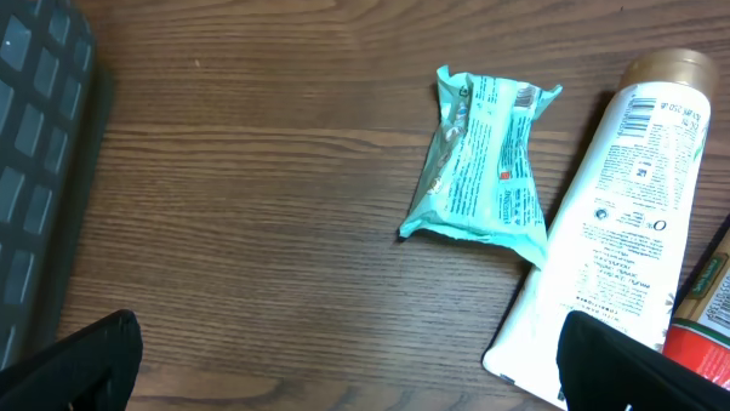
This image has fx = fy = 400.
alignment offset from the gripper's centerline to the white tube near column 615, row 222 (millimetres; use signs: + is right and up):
[145, -33]
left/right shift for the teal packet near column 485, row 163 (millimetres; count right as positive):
82
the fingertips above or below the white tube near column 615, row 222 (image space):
below
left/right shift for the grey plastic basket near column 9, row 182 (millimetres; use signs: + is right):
-162
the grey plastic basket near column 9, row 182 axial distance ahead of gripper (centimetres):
10.1
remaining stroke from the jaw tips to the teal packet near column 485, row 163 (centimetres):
14.1
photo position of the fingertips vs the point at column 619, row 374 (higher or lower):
higher
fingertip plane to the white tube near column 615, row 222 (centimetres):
11.0
